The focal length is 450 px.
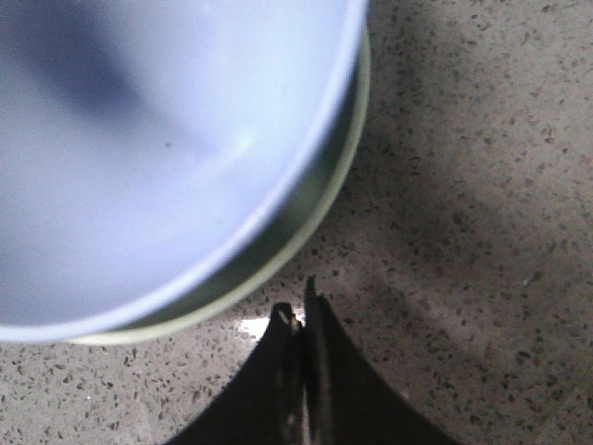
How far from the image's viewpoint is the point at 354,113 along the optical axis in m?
0.120

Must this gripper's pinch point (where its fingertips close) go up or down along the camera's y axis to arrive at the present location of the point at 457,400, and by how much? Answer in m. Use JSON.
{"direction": "down", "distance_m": 0.023}

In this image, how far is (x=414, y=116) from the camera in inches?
5.95

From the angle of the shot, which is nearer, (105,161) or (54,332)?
(54,332)

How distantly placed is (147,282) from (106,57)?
81mm

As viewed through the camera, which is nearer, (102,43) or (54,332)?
(54,332)

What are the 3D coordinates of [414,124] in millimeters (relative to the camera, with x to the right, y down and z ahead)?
(38, -29, 151)

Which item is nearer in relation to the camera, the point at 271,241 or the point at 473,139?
the point at 271,241

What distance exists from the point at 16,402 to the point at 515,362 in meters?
0.168

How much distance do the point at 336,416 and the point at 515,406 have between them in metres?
0.087

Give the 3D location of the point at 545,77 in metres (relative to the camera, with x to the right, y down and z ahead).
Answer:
(0.077, -0.043, 0.145)

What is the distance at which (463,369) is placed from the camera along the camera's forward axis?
0.134 metres

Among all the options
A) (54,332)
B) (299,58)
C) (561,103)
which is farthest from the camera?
(561,103)

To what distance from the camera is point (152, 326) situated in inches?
4.12

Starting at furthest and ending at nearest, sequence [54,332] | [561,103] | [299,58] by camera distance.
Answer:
[561,103]
[299,58]
[54,332]

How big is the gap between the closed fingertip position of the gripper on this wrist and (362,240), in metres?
0.042

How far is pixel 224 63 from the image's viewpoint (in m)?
0.141

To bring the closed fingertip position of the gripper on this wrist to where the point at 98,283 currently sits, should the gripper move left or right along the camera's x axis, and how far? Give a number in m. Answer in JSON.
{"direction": "left", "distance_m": 0.049}

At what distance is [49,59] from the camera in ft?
0.465

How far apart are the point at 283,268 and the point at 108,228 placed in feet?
0.182

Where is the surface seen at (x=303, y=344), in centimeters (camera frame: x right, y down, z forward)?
(0.1, 2.8, 9.6)

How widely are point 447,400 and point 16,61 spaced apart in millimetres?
164

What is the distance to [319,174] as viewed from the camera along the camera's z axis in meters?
0.112

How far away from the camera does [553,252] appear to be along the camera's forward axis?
0.443 feet

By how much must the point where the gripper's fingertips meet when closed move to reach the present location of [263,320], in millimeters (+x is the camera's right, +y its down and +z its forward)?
(-13, 3, 31)

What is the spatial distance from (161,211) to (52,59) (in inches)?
2.42

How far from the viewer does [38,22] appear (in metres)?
0.140
